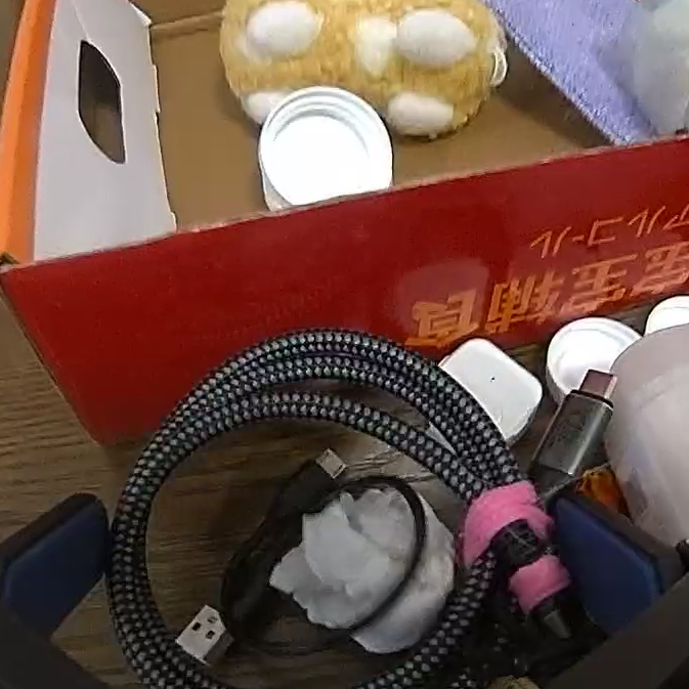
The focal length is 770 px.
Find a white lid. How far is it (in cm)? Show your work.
Location: (324, 146)
Edge pixels: (258, 155), (389, 133)
Apparent span = √((389 - 258)² + (155 - 133)²) = 133 px
True span ≈ 4.1 cm
Depth = focal length · true span / apparent span = 770 · 4.1 / 133 = 23.7 cm
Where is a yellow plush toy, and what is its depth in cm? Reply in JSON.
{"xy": [359, 39], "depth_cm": 24.7}
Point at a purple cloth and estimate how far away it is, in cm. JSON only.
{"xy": [564, 39], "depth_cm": 25.8}
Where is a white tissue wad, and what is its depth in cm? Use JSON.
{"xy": [370, 566], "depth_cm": 15.1}
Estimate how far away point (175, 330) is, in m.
0.168
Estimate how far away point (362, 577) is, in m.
0.151
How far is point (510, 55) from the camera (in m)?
0.299
